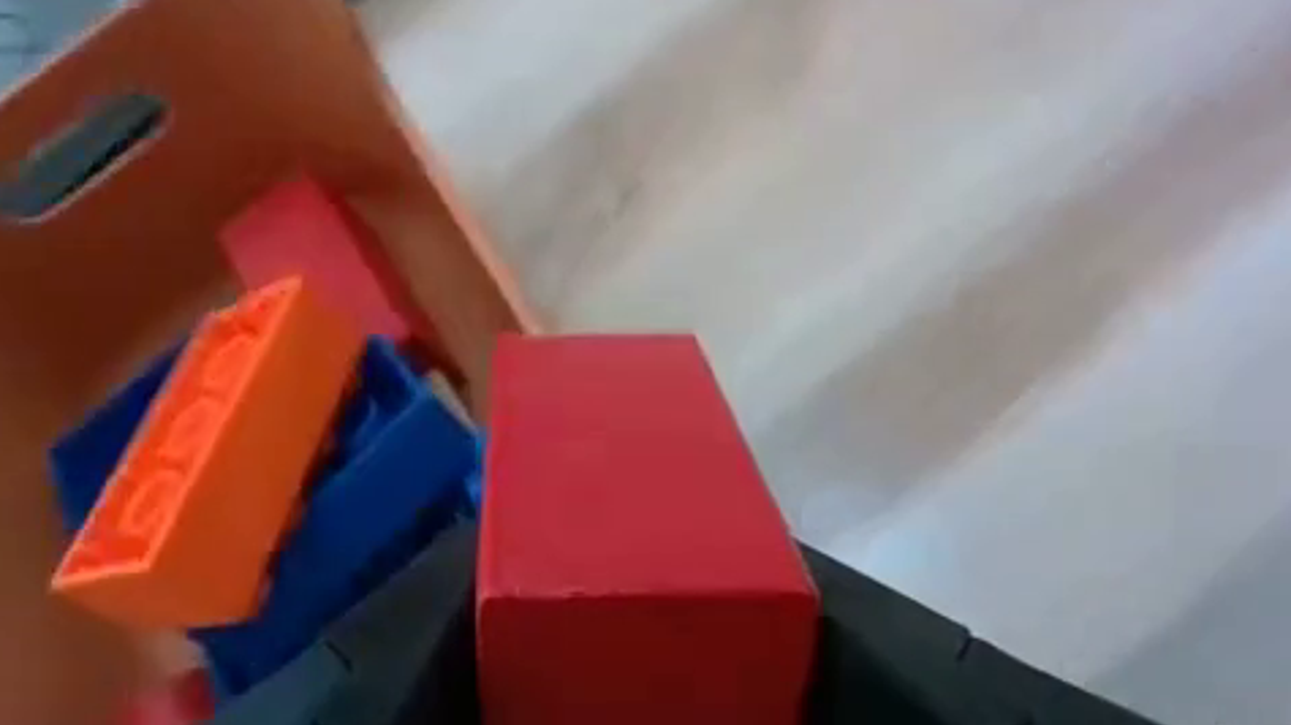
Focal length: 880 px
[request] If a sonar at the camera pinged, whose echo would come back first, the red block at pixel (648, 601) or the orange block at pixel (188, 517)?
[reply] the red block
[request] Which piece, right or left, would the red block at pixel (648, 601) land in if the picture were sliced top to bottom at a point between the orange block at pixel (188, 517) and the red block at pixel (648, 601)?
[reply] right
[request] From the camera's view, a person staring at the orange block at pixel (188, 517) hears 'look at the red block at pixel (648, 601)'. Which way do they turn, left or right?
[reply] right
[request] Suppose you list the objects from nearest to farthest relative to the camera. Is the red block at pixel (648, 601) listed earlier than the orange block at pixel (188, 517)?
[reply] yes
